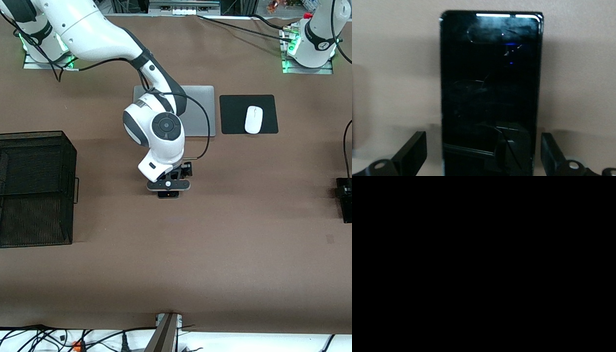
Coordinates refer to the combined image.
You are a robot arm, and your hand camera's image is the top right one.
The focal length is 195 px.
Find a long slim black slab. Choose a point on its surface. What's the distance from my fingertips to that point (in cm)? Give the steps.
Where the fingertips would meet: pixel (484, 136), depth ≈ 16.4 cm
Long slim black slab: pixel (491, 81), depth ≈ 13.4 cm
Ahead = object depth - fingertip depth = 13.4 - 16.4 = -3.0 cm
Right of the fingertips ≈ 0.7 cm
Down from the fingertips ≈ -4.9 cm
Straight-line distance = √(ahead² + right² + down²) = √((-3.0)² + 0.7² + (-4.9)²) = 5.8 cm
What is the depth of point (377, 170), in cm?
10.0
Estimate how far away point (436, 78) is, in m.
0.15
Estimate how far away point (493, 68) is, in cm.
13.2
